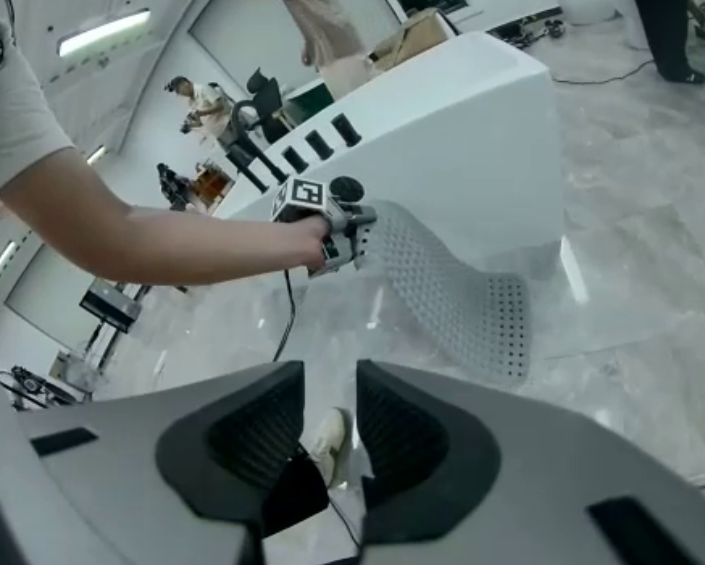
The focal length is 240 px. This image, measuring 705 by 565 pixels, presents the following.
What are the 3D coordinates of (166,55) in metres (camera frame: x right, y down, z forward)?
(-2.916, -3.519, 2.214)

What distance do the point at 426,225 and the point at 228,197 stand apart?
1050 millimetres

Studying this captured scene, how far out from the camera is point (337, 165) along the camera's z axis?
2.046ft

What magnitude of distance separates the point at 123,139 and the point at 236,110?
6.16m

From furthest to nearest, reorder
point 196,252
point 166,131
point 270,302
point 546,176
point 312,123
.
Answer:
point 166,131 > point 270,302 > point 312,123 > point 546,176 > point 196,252

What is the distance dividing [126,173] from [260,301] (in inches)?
231.00

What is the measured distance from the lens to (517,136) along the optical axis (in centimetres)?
44.5

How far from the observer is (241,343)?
1356 mm

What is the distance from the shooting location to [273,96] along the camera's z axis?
1.68m

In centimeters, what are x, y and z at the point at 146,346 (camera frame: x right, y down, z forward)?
(-243.3, 85.3, 235.7)

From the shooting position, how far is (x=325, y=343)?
1.05 meters

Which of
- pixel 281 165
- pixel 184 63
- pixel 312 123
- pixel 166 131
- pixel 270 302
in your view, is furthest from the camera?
pixel 166 131

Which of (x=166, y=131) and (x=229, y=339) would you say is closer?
(x=229, y=339)

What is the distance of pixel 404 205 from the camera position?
70.7cm

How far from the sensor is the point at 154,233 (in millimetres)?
217

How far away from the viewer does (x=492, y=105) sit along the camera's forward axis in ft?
1.33

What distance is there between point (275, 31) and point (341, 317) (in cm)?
372.7

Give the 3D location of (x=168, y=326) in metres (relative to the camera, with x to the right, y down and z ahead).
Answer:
(-1.947, 0.537, 2.225)

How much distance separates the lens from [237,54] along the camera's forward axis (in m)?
2.38

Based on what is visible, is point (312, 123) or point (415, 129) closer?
point (415, 129)

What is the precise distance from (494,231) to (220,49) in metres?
4.29

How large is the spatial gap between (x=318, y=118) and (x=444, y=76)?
28.24 inches

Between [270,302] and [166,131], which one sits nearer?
[270,302]
